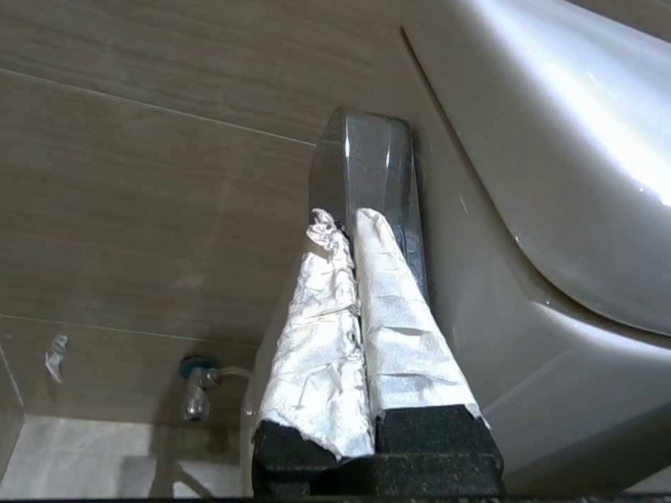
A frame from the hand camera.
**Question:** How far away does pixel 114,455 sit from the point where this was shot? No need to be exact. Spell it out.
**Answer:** sixty-six centimetres

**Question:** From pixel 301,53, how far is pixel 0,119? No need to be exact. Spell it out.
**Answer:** twenty-two centimetres

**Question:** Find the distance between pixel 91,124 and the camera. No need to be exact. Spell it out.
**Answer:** thirty-two centimetres

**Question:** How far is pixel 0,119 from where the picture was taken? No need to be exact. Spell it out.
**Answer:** thirty-one centimetres

